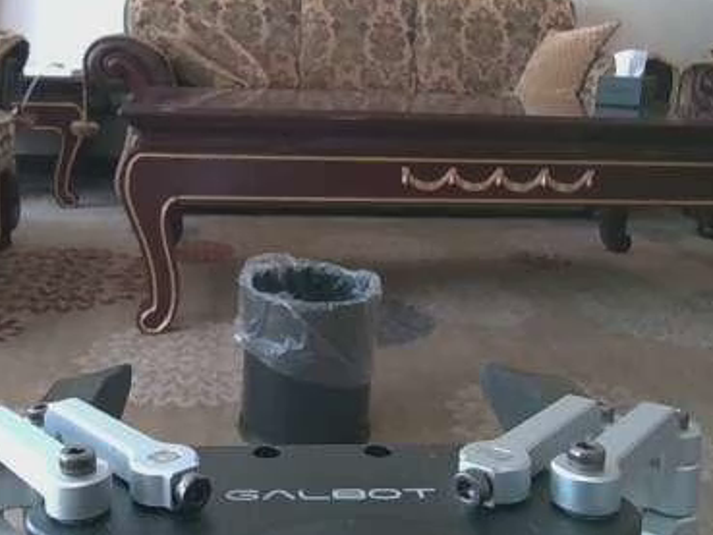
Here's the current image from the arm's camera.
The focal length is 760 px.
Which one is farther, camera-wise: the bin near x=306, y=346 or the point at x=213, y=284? point at x=213, y=284
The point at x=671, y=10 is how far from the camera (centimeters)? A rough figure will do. 402
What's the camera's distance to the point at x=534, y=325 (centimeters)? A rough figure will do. 194
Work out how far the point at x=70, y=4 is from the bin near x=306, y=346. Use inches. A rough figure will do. 114
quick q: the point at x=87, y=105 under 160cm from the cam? No
